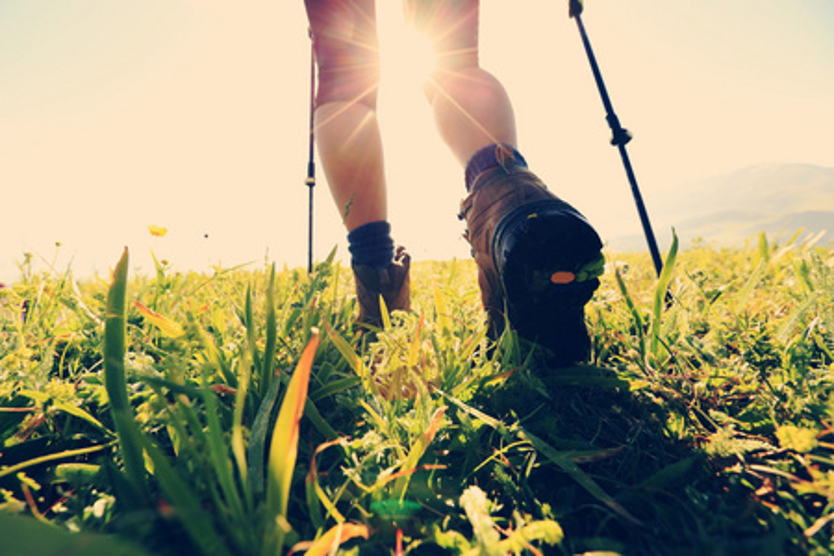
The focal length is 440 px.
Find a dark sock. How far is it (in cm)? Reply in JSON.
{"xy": [492, 160], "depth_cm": 73.8}
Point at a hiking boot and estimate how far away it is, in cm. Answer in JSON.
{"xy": [532, 260], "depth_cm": 58.2}
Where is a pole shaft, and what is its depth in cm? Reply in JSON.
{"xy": [621, 147], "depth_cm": 86.3}
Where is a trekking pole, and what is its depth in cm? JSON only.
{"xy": [312, 154], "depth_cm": 120.0}
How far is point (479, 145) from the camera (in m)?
0.77
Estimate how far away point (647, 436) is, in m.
0.50
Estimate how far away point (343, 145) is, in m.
0.81
